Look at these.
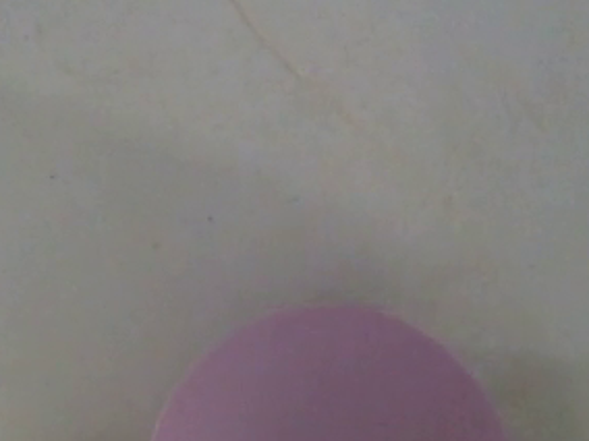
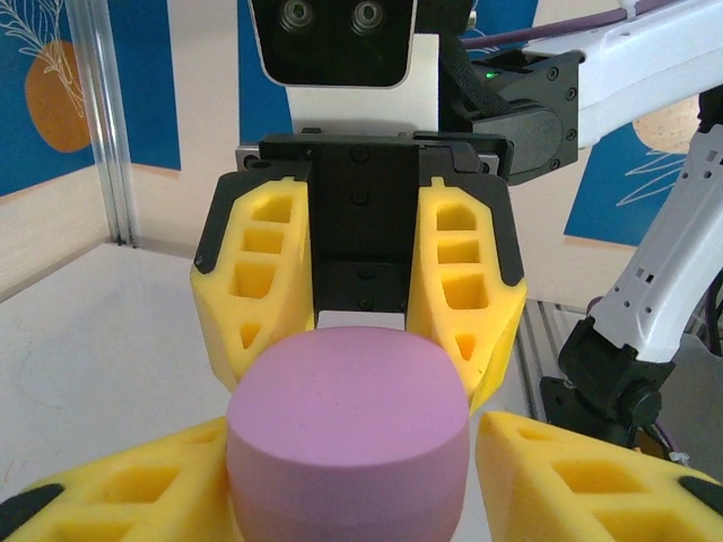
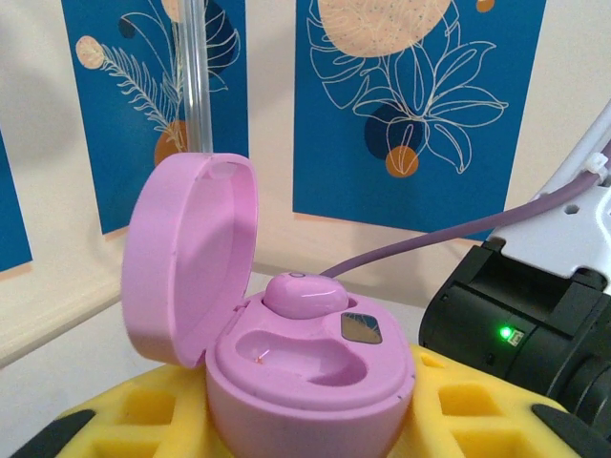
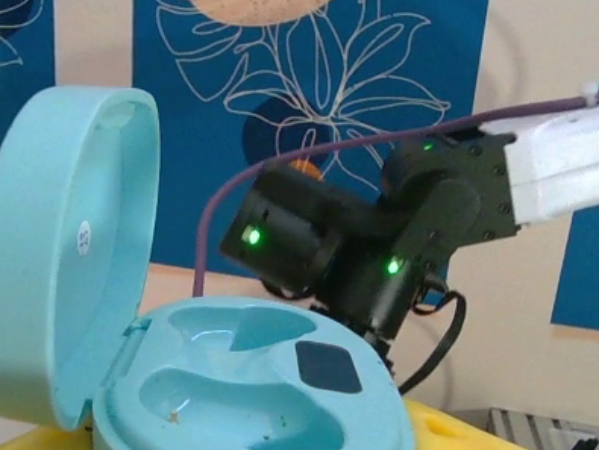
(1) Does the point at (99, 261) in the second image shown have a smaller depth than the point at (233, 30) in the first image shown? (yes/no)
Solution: No
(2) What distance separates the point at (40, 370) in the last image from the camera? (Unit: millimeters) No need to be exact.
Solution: 69 millimetres
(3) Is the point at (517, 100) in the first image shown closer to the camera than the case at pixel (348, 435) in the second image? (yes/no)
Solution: No
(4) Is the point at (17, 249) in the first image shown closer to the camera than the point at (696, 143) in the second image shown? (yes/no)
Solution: Yes
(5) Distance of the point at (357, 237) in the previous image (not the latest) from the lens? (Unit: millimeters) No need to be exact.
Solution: 801 millimetres
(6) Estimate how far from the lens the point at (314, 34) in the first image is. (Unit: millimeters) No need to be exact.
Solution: 116 millimetres
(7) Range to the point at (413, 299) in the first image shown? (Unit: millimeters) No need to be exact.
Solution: 112 millimetres
